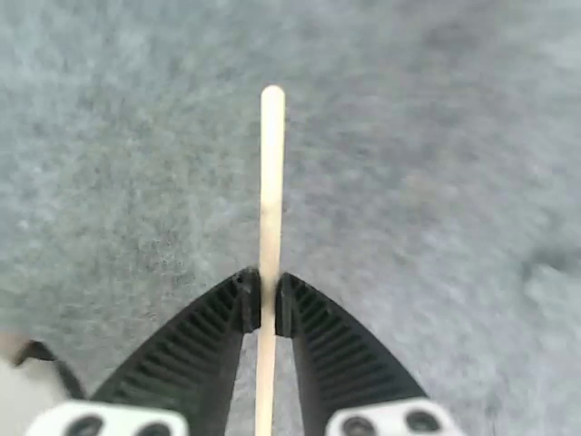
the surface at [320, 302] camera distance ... 11.6 cm
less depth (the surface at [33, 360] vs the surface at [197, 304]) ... The surface at [197, 304]
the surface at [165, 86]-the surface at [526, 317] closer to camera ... The surface at [165, 86]
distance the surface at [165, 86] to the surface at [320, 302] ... 10.8 cm
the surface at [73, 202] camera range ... 16.9 cm
